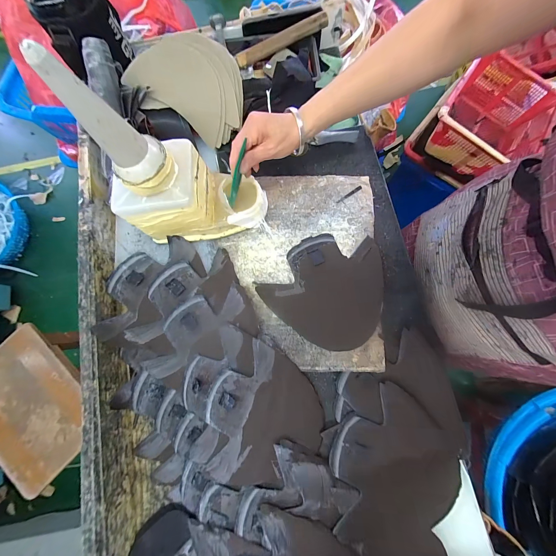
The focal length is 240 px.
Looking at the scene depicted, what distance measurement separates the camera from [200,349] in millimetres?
389

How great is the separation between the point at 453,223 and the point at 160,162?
1.492 ft

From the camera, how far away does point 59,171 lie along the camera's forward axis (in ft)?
4.660

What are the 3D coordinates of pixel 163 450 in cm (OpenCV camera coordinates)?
(-19.1, 28.7, 40.0)

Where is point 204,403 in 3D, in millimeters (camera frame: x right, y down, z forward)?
(-114, 194, 372)

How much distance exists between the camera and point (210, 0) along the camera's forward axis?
1763 mm

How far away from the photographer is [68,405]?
64.7 cm

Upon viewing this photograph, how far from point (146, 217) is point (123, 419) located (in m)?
0.334

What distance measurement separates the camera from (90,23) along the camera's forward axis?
0.363 metres

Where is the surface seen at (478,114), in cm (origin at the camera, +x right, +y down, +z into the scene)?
(71.7, -58.4, 86.0)

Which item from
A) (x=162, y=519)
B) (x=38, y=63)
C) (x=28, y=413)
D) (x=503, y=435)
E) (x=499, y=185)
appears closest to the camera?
(x=38, y=63)

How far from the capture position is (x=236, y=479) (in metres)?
0.348

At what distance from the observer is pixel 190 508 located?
0.370m

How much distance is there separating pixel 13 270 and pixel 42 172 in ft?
2.015

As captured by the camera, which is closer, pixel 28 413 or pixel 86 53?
pixel 86 53

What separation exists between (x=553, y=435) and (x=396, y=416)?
504mm

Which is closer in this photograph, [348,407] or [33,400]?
[348,407]

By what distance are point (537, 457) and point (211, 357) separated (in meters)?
0.770

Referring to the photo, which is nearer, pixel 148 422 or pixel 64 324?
pixel 148 422

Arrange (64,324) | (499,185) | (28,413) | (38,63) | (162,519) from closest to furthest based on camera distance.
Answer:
1. (38,63)
2. (499,185)
3. (162,519)
4. (28,413)
5. (64,324)

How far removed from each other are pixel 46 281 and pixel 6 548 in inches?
43.23

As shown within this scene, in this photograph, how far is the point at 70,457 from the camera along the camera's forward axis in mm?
632

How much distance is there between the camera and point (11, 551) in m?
0.868
